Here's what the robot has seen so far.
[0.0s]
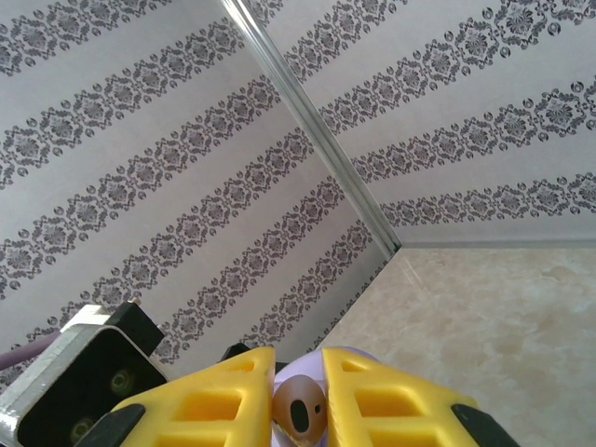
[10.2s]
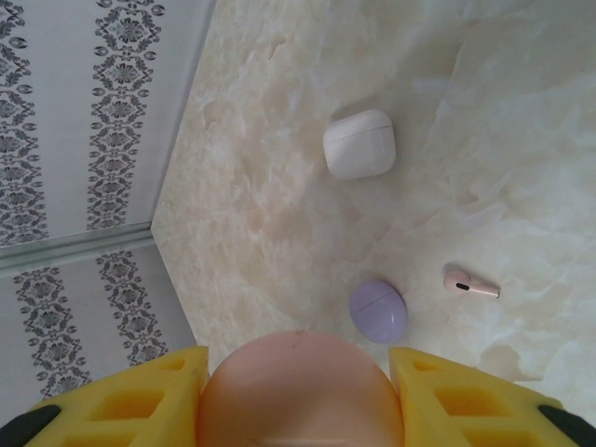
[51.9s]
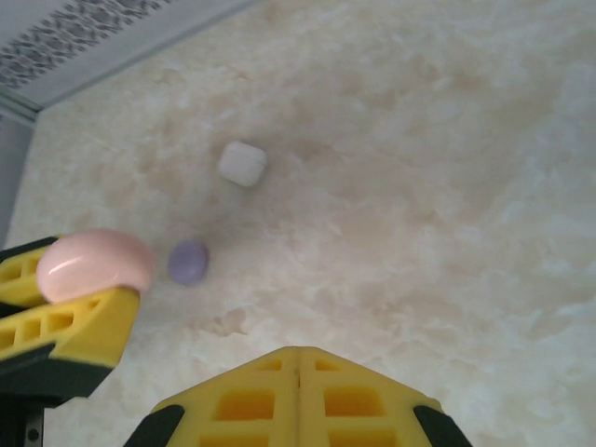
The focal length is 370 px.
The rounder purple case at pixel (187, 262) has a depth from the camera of 16 inches.
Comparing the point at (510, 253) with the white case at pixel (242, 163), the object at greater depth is the white case at pixel (242, 163).
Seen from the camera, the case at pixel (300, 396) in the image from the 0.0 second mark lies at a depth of 4 inches.
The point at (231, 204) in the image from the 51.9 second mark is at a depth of 17 inches.
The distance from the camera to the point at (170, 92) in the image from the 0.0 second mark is 28 inches.
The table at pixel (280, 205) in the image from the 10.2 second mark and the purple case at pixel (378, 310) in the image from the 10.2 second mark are 6 inches apart.
